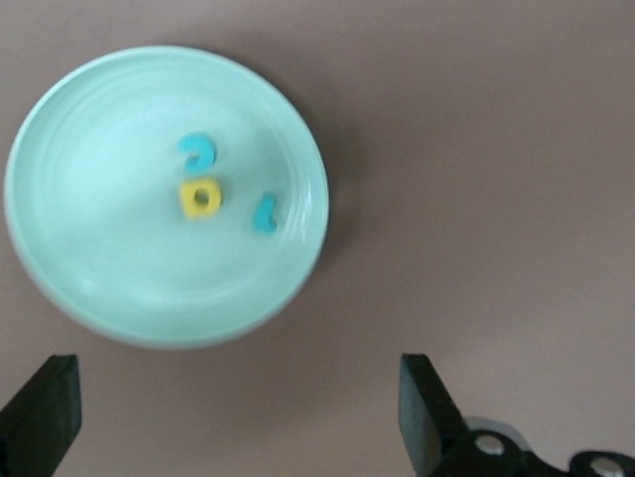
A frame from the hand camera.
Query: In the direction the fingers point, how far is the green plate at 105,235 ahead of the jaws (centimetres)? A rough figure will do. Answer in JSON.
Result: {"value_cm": 19}
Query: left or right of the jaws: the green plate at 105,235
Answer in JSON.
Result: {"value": "left"}
